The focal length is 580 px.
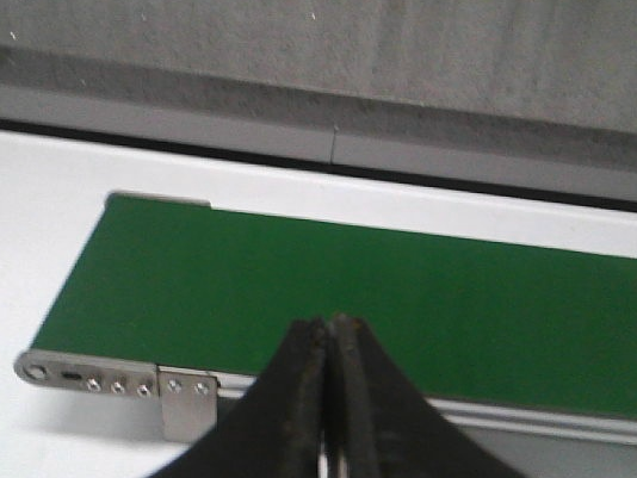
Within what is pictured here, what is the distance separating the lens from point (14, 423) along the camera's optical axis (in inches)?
14.86

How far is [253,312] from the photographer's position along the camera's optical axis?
0.377 m

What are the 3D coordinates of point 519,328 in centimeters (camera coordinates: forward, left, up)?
(39.0, -13.3, -5.9)

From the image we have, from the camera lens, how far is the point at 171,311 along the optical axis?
0.370 m

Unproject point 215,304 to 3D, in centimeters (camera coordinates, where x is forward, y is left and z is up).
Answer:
(37.8, 6.6, -4.2)

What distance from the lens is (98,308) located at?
0.366m

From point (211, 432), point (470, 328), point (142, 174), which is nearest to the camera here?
point (211, 432)

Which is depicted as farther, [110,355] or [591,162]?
[591,162]

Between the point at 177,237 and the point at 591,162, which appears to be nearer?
the point at 177,237

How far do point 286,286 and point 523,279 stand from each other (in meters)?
0.173

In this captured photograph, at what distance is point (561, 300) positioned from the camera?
1.356 ft

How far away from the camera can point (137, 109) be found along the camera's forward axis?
0.597 metres

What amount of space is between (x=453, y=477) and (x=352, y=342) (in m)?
0.042

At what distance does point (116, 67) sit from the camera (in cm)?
56.3

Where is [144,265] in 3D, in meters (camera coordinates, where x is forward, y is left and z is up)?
(0.398, 0.117, -0.018)

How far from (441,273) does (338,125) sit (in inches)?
9.04

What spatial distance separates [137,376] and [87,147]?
35.7 centimetres

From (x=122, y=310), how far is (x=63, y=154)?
11.92 inches

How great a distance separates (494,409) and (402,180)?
0.330 m

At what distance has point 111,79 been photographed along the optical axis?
57.4 centimetres

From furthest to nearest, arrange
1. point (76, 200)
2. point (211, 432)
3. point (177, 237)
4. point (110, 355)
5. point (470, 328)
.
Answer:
point (76, 200), point (177, 237), point (470, 328), point (110, 355), point (211, 432)

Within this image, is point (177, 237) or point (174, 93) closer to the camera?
point (177, 237)

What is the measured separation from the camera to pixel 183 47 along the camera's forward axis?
1.896ft
